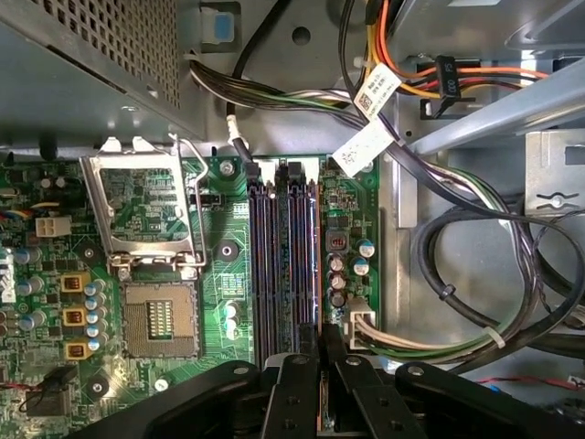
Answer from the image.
[INFO] the spot at pixel (226, 82) distance to camera: 17.7 centimetres.
[INFO] can see the glossy green motherboard: Yes.
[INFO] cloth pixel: No cloth visible.
